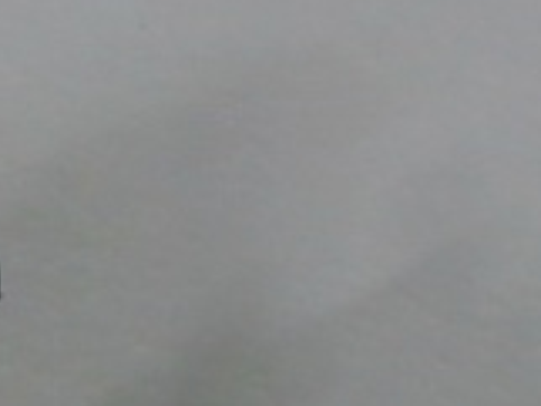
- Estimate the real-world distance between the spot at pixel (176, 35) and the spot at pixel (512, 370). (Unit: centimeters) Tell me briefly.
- It's about 11.0 centimeters.
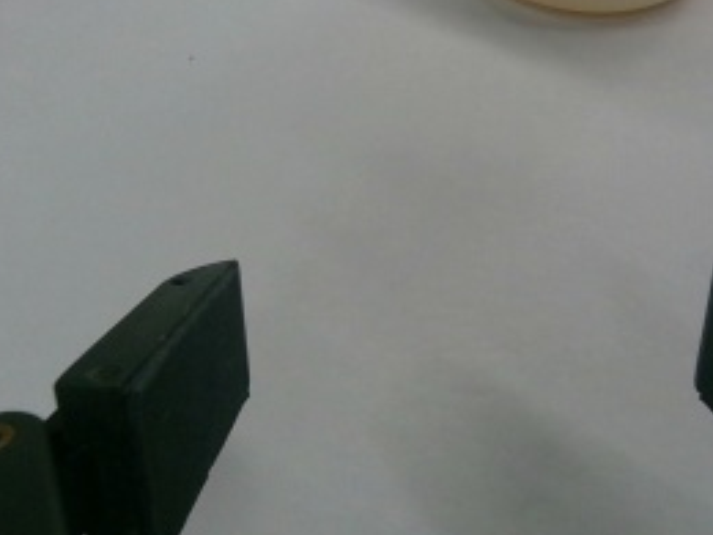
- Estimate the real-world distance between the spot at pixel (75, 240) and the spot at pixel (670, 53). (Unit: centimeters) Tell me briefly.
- It's about 19.8 centimeters.
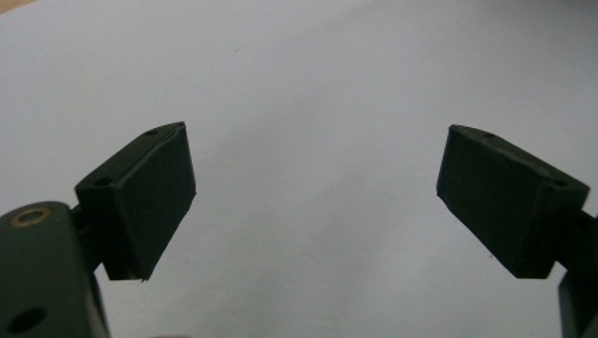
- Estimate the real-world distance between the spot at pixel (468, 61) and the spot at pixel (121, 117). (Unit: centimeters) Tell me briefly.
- It's about 25.7 centimeters.
